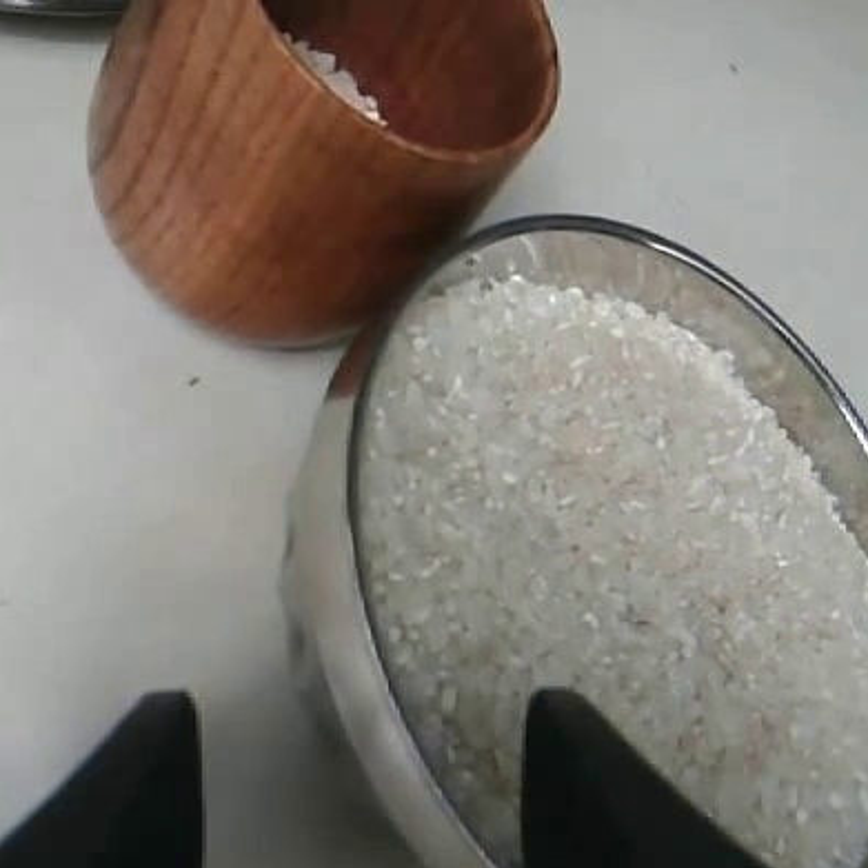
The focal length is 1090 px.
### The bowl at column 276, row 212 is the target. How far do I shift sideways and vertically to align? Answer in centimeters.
Left: 1.4 centimeters, then up: 5.0 centimeters.

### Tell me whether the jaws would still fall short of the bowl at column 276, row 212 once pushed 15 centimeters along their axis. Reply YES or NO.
NO.

